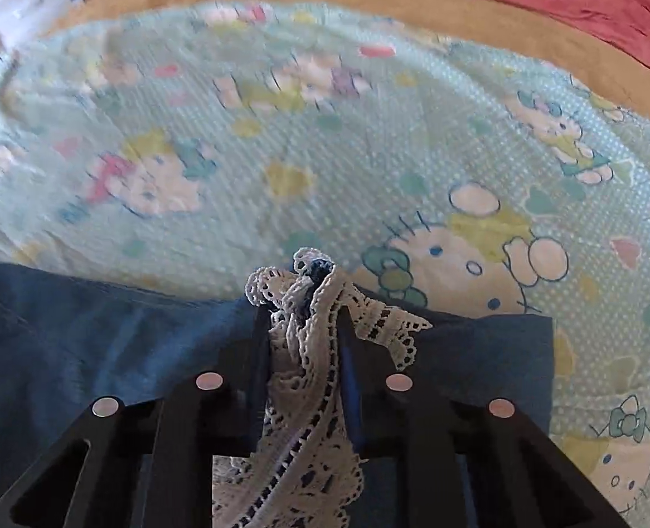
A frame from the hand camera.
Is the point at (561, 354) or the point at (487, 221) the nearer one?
Pretty sure it's the point at (561, 354).

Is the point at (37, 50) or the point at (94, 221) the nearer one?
Pretty sure it's the point at (94, 221).

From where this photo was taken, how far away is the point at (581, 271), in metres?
Somewhere near 0.174 metres.

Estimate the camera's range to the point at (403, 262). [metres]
Maybe 0.182 metres.

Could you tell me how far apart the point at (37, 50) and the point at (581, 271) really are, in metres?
It's about 0.823 metres.

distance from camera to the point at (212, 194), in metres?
The camera is 0.207 metres from the point at (212, 194).

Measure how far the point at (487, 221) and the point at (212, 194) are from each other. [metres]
About 0.174 metres.

